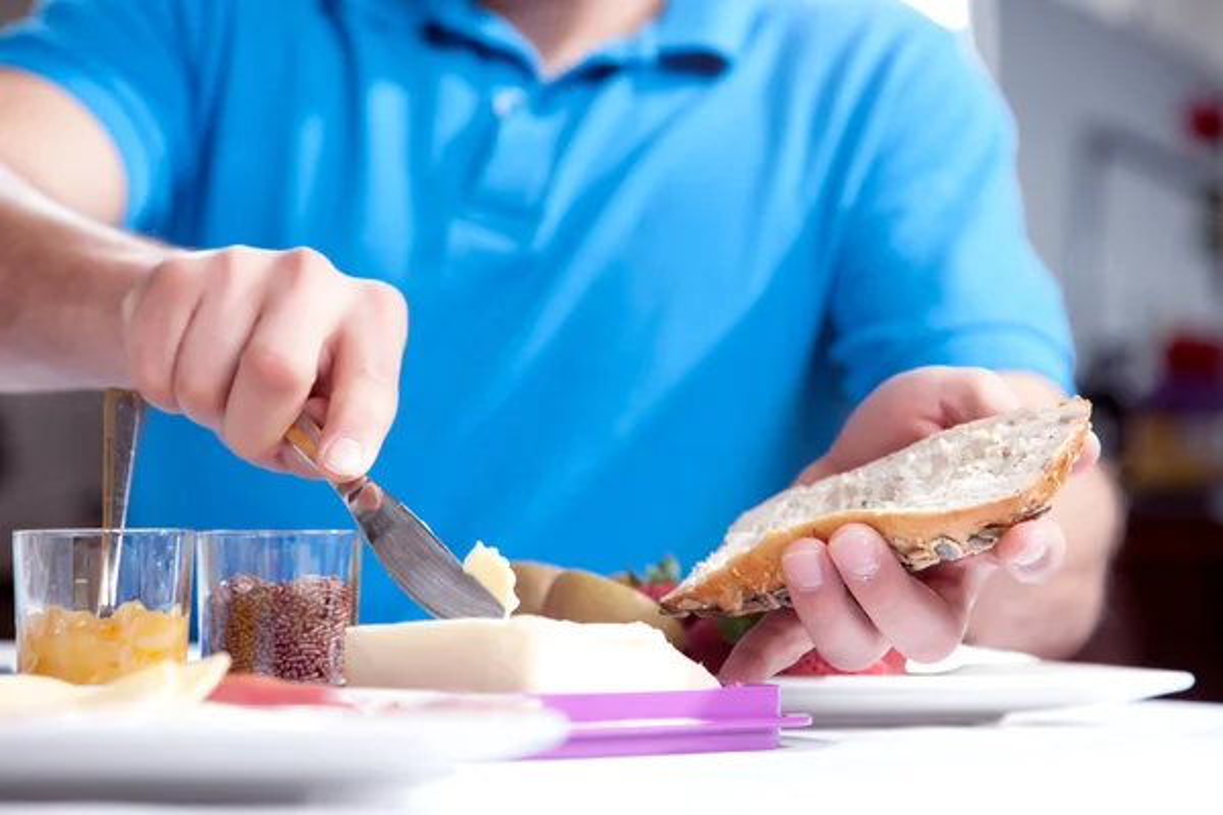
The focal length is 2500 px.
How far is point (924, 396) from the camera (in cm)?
101.0
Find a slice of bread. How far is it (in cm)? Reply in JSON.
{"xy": [897, 504], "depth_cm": 89.2}
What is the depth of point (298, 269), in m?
0.841
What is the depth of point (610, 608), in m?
0.946
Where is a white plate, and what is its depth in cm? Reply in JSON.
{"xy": [971, 689], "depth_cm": 87.5}
